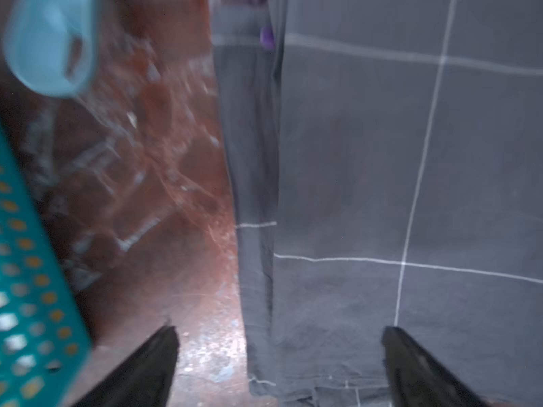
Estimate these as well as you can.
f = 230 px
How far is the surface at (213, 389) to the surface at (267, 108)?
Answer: about 0.178 meters
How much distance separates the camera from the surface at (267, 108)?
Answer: about 0.132 meters
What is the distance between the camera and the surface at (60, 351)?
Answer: about 0.134 meters
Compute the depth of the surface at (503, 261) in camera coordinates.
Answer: about 0.121 meters
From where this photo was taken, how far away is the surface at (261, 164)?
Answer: about 0.138 meters
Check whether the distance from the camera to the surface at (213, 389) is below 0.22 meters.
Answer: yes
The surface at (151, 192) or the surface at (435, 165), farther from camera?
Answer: the surface at (151, 192)
